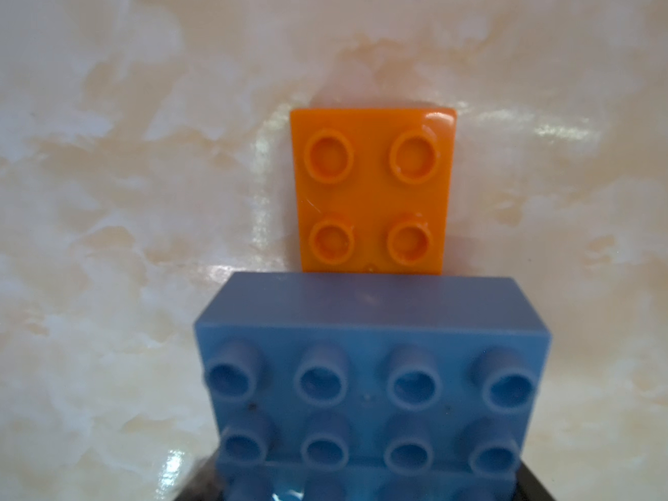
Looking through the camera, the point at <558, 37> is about 7.4 centimetres away.
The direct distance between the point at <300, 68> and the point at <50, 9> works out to 5.8 centimetres.
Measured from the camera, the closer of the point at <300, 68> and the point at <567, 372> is the point at <300, 68>.
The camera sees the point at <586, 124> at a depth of 7.9 centimetres.
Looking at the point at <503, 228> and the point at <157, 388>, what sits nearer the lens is the point at <503, 228>.
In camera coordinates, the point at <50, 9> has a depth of 8.3 centimetres.
